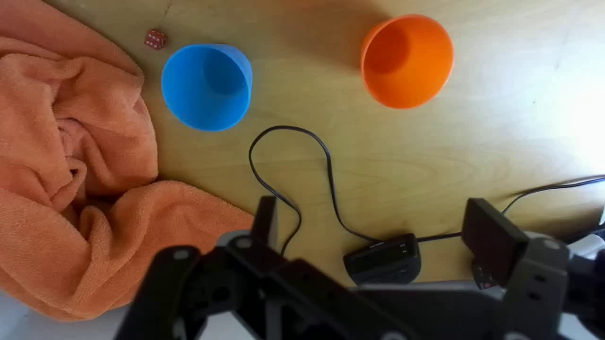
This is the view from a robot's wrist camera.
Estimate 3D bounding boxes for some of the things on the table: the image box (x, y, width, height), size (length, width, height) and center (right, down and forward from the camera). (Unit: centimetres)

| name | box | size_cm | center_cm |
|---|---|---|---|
| red die | [145, 29, 21, 21] | [1.8, 1.6, 1.5] | [-14.7, -13.4, 35.5] |
| orange cup | [361, 15, 92, 94] | [7.5, 6.3, 7.6] | [9.4, -10.7, 33.0] |
| blue cup | [161, 44, 91, 88] | [7.7, 7.4, 8.0] | [-8.5, -9.0, 34.0] |

